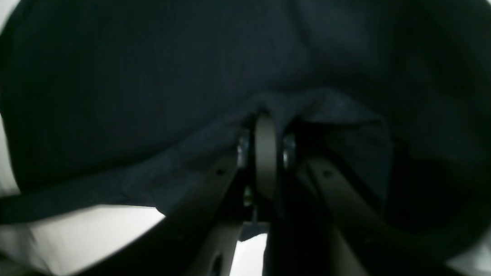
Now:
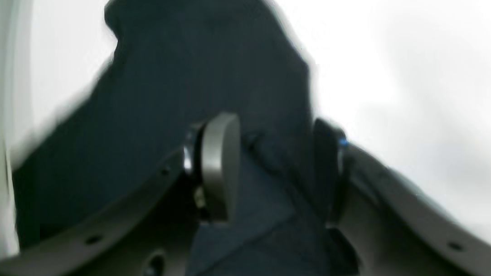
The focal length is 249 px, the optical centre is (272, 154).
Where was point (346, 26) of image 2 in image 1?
out of view
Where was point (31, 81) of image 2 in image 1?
out of view
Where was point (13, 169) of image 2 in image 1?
out of view
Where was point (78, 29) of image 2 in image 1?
out of view
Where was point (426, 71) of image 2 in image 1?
out of view
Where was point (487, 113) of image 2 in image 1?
out of view
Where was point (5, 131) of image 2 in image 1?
out of view
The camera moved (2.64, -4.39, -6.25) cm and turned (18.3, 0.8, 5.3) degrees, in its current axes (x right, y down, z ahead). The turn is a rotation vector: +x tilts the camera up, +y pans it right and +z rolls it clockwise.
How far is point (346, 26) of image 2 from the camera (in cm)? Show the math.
Same point in image 1: out of view, so can't triangulate
Estimated depth: about 21.1 cm
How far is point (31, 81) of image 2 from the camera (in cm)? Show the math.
Same point in image 1: out of view, so can't triangulate
Estimated depth: about 56.6 cm
